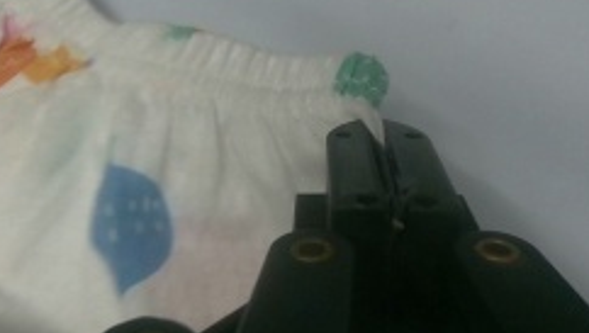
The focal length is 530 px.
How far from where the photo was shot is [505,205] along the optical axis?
13.6 cm

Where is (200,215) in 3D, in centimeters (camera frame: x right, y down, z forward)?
(-2.2, 1.2, 13.0)

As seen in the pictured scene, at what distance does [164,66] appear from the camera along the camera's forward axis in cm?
14.4

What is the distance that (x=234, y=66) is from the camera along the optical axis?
14.1 cm

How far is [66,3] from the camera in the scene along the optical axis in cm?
15.5

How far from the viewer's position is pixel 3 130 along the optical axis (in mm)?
148

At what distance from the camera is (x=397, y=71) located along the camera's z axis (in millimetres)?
152

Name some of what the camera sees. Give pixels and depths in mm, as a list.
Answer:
- waistband (358, 83): 129 mm

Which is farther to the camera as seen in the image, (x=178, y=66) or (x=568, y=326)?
(x=178, y=66)

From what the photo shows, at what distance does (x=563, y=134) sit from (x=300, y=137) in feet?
0.24

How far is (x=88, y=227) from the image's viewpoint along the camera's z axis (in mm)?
135

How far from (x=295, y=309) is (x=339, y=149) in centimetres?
4.2

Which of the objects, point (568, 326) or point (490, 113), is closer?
point (568, 326)

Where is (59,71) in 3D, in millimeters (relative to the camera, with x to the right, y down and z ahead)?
(-65, -27, 149)

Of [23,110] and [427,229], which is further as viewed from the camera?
[23,110]

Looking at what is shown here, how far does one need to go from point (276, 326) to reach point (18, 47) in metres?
0.13

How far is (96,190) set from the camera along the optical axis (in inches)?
5.42

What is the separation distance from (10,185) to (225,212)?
0.06 m
